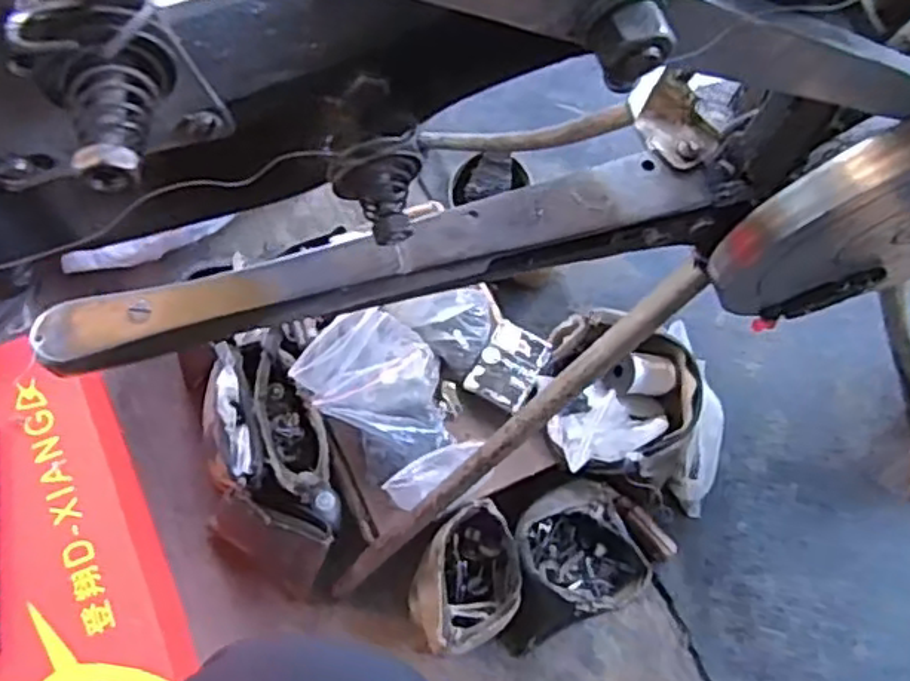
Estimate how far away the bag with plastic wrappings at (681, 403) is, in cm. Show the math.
Opposite edges: (679, 322), (681, 512)
True size ≈ 15.9 cm
Size in pixels = √((681 - 679)² + (512 - 322)²) = 190 px
Focal length ≈ 830 px
Distance from the camera = focal length · true size / size in pixels = 830 · 15.9 / 190 = 69.5 cm
